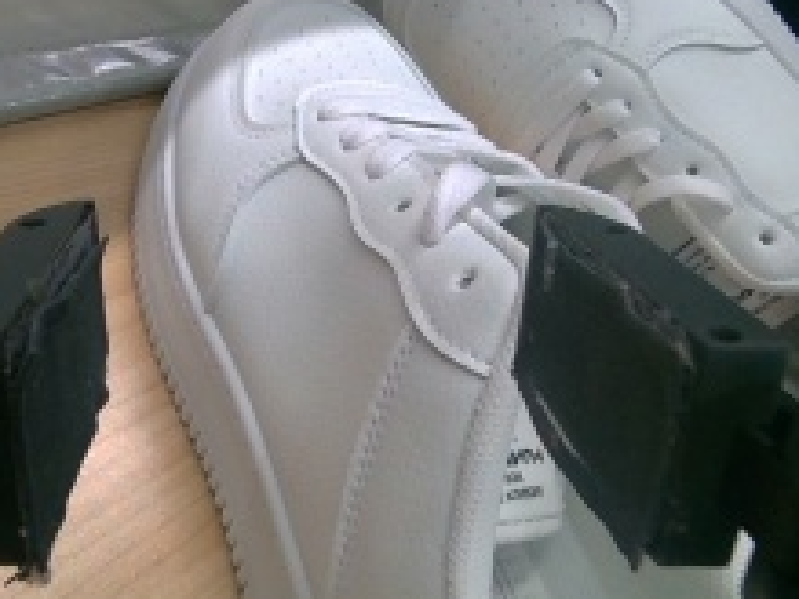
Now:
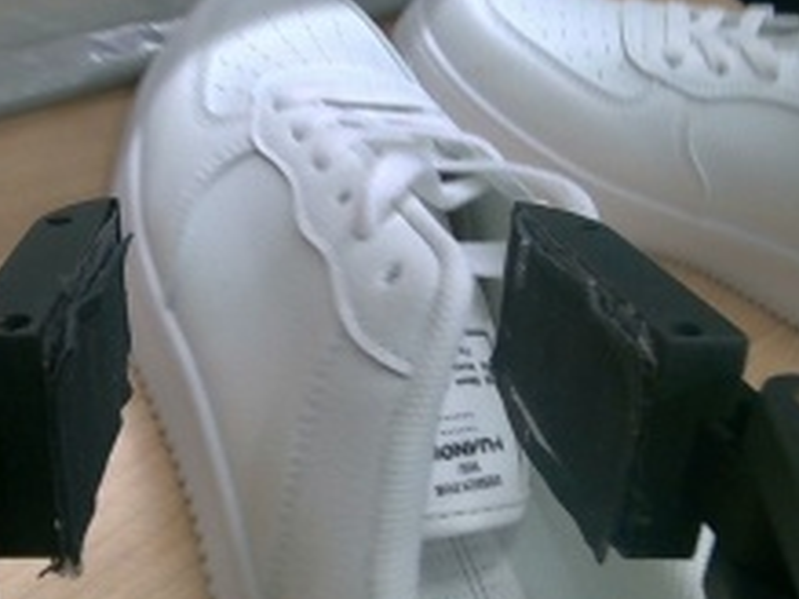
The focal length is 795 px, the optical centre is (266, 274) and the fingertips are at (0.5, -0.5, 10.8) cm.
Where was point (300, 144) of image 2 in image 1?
[349, 154]
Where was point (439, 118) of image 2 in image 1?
[477, 137]
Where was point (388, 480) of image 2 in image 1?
[467, 480]
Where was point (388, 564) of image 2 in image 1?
[468, 564]
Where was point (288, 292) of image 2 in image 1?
[348, 296]
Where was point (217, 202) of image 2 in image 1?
[262, 208]
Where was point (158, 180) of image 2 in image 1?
[196, 186]
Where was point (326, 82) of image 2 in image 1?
[367, 97]
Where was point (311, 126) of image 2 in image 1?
[361, 138]
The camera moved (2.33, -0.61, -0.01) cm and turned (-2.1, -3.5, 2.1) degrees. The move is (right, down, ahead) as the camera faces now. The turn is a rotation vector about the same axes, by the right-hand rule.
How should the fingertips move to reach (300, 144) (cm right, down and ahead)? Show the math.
Match in image 1: (349, 154)
Lens distortion: small
Without the rotation = (349, 154) rotated by (2.1, 3.5, -2.1) degrees = (394, 119)
Parallax in x = 394 - 300 = 94 px
Pixels from centre = 394 - 266 = 128 px
Depth = (focal length × move right - pixels from centre × move ahead) / parallax = (795 × 2.33 - 128 × (-0.01)) / 94 = (1852.35 - (-1.28)) / 94 = 1853.63 / 94 = 19.7 cm
Right of the camera = (x - centre x) × depth / focal length = (300 - 266) × 19.7 / 795 = 0.8 cm
Down from the camera = (y - centre y) × depth / focal length = (144 - 274) × 19.7 / 795 = -3.2 cm
Offset = (right, down, depth) - fingertips = (0.8, -3.2, 19.7) - (0.5, -0.5, 10.8) = (0.3, -2.7, 8.9) cm
Between the fingers? no
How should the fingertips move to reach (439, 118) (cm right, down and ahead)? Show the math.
Match in image 1: (477, 137)
Lens distortion: small
Without the rotation = (477, 137) rotated by (2.1, 3.5, -2.1) degrees = (526, 95)
Parallax in x = 526 - 439 = 87 px
Pixels from centre = 526 - 266 = 260 px
Depth = (focal length × move right - pixels from centre × move ahead) / parallax = (795 × 2.33 - 260 × (-0.01)) / 87 = (1852.35 - (-2.6)) / 87 = 1854.95 / 87 = 21.3 cm
Right of the camera = (x - centre x) × depth / focal length = (439 - 266) × 21.3 / 795 = 4.6 cm
Down from the camera = (y - centre y) × depth / focal length = (118 - 274) × 21.3 / 795 = -4.2 cm
Offset = (right, down, depth) - fingertips = (4.6, -4.2, 21.3) - (0.5, -0.5, 10.8) = (4.1, -3.7, 10.5) cm
Between the fingers? no
